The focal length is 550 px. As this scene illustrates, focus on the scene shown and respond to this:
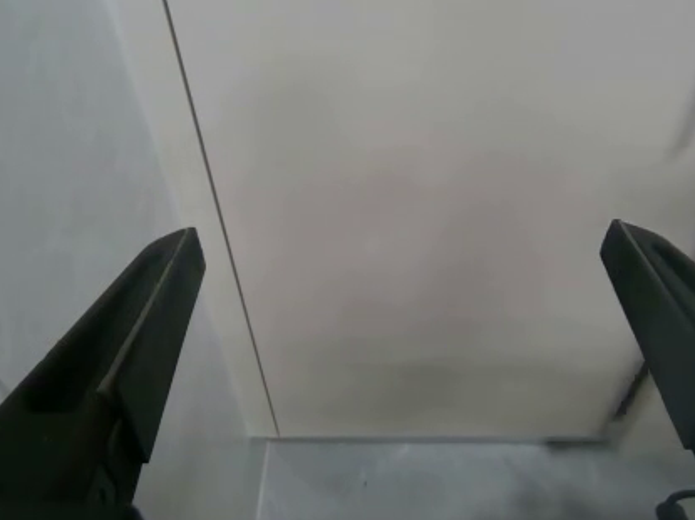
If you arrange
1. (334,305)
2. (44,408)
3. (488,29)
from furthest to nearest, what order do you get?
(334,305) > (488,29) > (44,408)

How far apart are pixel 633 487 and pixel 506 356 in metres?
0.307

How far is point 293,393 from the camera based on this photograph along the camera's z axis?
610 mm

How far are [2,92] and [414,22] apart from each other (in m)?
0.216

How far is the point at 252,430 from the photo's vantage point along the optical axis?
0.666m

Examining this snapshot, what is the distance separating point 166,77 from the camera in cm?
34.9

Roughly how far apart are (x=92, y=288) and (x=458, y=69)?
0.823ft

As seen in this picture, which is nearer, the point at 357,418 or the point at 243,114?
the point at 243,114

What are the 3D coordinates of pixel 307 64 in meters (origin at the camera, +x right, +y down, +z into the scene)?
(-0.024, -0.121, 0.337)

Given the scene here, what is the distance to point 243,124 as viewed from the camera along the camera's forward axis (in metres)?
0.369

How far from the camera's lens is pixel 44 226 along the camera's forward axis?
9.82 inches

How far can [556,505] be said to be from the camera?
660mm

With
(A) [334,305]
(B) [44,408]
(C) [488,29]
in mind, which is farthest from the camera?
(A) [334,305]

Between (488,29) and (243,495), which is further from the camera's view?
(243,495)

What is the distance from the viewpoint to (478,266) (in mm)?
461

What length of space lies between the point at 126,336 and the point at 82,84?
0.798ft

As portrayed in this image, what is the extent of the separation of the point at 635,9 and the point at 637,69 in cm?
4.1

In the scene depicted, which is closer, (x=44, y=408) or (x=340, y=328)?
(x=44, y=408)

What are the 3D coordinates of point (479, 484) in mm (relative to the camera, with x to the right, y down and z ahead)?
(168, 285, 678)

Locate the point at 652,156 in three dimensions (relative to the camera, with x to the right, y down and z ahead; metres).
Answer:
(0.221, -0.075, 0.383)

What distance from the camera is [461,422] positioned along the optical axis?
2.125 feet

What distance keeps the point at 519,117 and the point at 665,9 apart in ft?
0.336

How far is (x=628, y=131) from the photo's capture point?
1.217 feet
